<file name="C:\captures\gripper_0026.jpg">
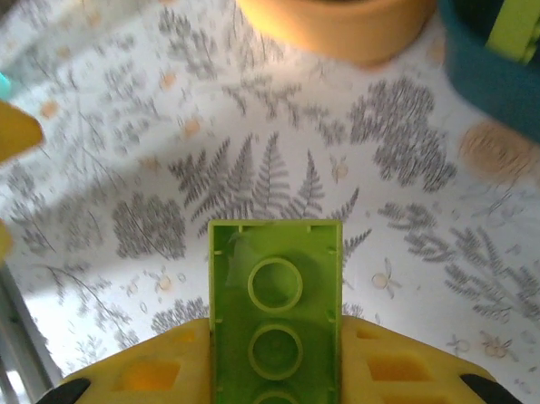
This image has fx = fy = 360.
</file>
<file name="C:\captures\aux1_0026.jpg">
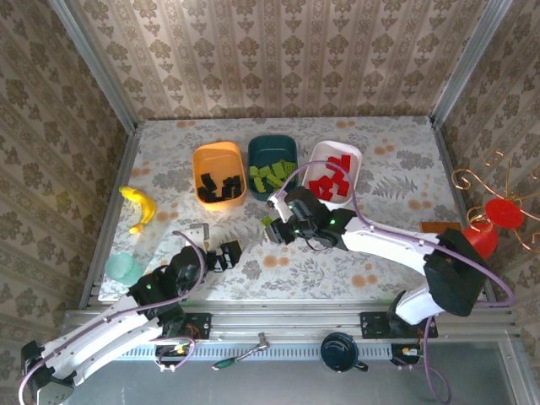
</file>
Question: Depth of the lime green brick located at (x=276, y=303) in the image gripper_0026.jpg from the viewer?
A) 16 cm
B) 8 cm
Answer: B

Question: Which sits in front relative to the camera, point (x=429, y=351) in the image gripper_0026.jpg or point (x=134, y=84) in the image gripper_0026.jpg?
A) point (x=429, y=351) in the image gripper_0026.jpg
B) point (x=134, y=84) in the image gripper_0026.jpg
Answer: A

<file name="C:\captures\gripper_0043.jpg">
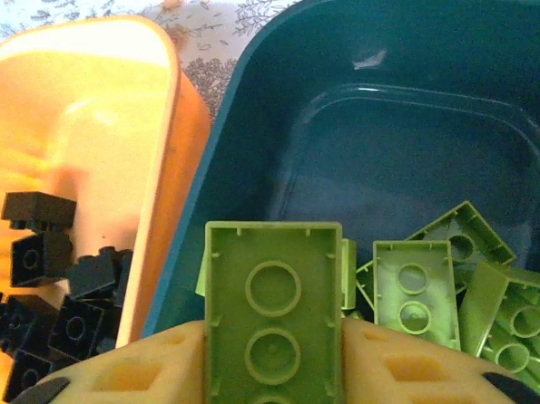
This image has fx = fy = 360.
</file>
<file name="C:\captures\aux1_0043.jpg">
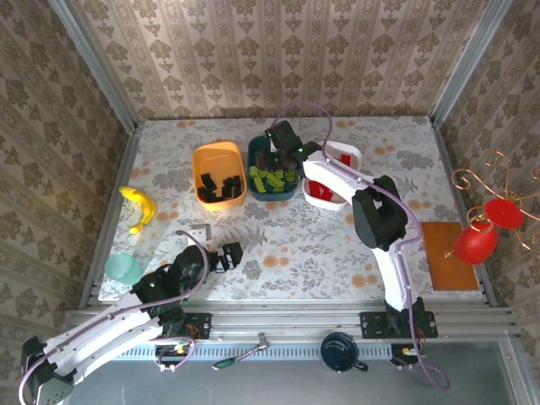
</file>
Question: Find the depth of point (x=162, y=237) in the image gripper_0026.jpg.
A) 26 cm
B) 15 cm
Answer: A

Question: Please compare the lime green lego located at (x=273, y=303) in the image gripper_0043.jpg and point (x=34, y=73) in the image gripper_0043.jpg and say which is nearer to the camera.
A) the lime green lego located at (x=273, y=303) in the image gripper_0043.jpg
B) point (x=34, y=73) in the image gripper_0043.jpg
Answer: A

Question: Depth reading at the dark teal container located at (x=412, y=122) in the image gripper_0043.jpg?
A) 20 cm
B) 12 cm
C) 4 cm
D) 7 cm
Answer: A

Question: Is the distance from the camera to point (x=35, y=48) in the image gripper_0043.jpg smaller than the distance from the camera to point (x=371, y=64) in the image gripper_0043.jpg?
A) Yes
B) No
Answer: B

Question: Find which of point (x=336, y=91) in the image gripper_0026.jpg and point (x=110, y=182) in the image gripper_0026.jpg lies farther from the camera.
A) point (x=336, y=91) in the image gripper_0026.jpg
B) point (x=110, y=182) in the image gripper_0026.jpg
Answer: B

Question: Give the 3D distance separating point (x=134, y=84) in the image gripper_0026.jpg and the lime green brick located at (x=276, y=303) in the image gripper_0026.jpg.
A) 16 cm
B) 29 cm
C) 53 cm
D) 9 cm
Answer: B

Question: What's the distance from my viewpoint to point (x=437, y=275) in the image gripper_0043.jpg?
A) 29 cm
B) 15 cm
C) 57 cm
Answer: B

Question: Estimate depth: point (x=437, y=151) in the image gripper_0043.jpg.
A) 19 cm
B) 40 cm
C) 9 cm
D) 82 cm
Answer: A

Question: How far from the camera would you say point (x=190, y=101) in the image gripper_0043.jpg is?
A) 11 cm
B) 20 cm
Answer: B

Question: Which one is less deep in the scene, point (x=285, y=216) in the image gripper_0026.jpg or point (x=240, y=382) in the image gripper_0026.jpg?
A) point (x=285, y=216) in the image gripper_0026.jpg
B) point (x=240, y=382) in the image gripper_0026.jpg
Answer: B

